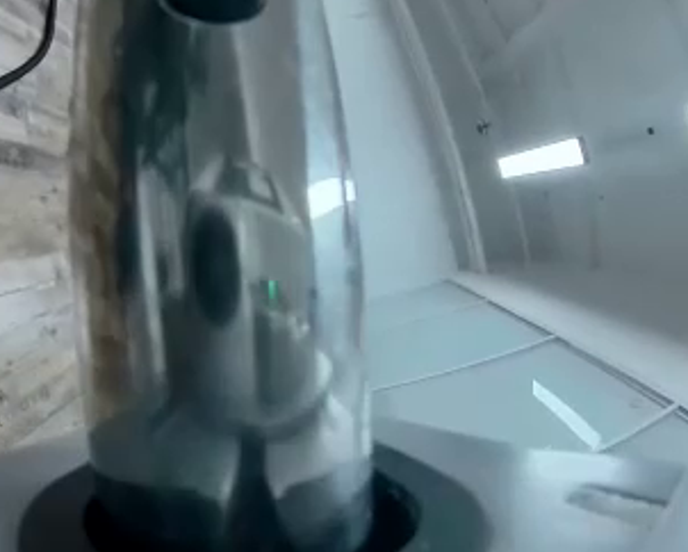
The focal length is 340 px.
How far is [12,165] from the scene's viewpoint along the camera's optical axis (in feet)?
2.333

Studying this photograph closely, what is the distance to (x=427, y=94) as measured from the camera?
13.419 feet

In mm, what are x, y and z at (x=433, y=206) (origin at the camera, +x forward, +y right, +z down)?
(4675, 1206, -895)

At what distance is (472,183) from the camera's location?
4413 millimetres

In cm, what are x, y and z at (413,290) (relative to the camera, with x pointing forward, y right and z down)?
(460.6, 88.9, 19.1)

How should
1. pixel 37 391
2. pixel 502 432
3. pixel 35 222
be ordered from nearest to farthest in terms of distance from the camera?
pixel 37 391
pixel 35 222
pixel 502 432

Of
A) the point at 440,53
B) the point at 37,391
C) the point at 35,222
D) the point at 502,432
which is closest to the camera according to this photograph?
the point at 37,391

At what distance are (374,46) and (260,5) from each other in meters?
5.156

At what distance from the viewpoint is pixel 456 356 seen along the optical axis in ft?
8.667

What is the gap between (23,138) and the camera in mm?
767

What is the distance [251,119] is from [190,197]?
0.064 feet

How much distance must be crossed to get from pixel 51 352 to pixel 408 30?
15.581 feet

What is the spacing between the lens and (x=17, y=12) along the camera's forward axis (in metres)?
0.693

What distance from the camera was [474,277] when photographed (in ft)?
14.367

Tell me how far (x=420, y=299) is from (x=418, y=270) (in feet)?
2.242

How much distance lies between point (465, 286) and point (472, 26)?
3.303 metres

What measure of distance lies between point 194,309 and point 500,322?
128.27 inches

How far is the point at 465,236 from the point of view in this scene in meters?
4.494

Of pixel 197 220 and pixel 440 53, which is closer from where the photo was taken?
pixel 197 220

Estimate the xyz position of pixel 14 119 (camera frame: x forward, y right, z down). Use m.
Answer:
(0.723, -1.049, -0.517)

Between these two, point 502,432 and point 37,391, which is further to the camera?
point 502,432

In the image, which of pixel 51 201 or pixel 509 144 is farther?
pixel 509 144

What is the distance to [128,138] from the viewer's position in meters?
0.054
